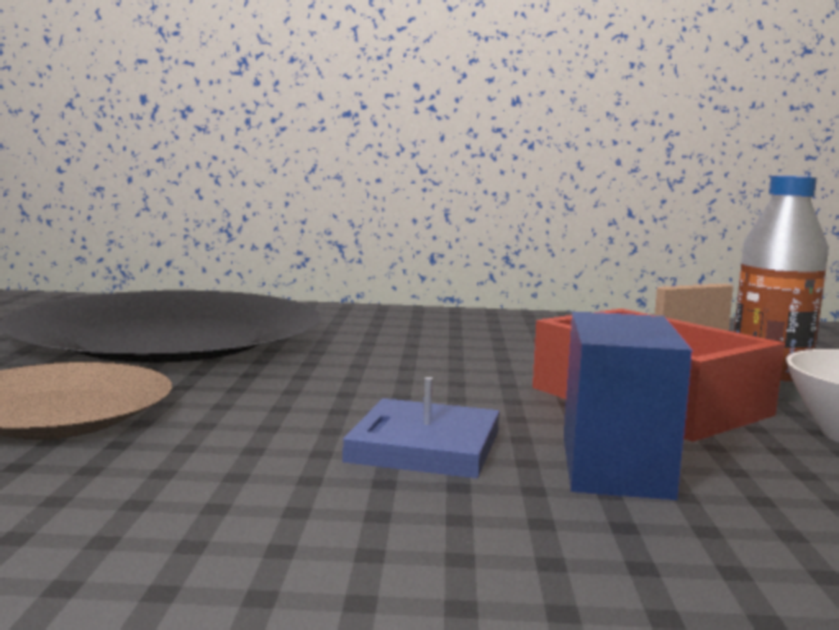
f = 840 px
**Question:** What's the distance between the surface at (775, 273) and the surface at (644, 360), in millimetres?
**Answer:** approx. 224 millimeters

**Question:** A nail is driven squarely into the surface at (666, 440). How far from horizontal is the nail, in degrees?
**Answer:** approx. 0 degrees

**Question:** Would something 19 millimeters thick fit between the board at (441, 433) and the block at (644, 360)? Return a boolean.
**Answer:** true

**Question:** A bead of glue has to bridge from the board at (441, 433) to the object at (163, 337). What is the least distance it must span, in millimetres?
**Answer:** approx. 140 millimeters

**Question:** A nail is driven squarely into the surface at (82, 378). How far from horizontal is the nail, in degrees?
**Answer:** approx. 59 degrees

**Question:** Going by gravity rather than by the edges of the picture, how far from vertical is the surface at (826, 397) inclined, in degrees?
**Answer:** approx. 27 degrees

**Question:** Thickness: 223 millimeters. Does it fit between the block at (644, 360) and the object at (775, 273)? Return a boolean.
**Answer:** false

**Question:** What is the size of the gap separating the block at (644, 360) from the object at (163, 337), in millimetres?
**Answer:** approx. 238 millimeters

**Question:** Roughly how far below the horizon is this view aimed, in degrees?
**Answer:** approx. 11 degrees

